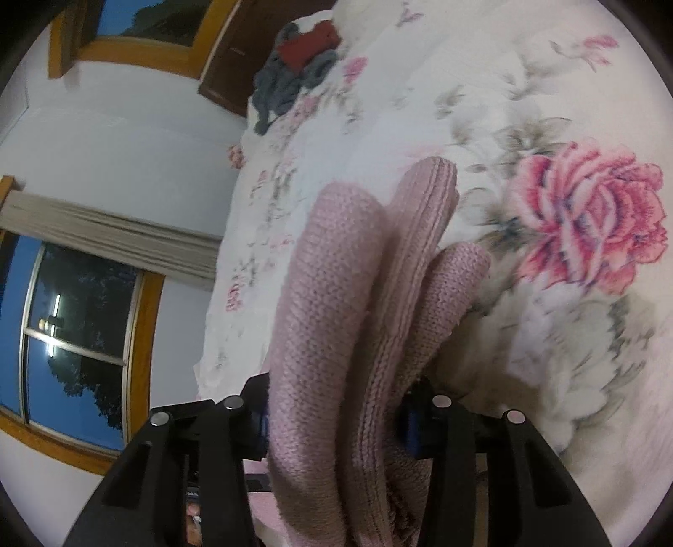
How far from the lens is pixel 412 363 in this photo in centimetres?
8.7

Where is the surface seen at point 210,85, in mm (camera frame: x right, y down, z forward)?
(-856, -1366, 1181)

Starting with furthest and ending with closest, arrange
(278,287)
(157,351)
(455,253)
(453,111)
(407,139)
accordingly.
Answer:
(157,351) → (278,287) → (407,139) → (453,111) → (455,253)

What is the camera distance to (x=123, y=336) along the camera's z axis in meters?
1.191

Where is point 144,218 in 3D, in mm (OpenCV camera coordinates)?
(-1244, -445, 1284)

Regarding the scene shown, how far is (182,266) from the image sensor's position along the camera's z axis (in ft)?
4.489

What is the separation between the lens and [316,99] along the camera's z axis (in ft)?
1.923

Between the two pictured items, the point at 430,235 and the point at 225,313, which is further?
the point at 225,313

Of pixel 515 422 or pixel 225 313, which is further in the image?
pixel 225 313

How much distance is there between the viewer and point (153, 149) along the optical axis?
1.352 meters

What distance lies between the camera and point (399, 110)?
0.276m

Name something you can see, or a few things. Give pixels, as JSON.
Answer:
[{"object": "floral bedspread", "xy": [589, 219]}]

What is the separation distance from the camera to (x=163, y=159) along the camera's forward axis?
1.406 meters

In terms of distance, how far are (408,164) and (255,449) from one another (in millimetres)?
282

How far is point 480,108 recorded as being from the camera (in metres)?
0.168

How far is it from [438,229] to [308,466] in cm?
9.0

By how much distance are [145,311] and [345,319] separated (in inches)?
66.99

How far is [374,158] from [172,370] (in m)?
1.597
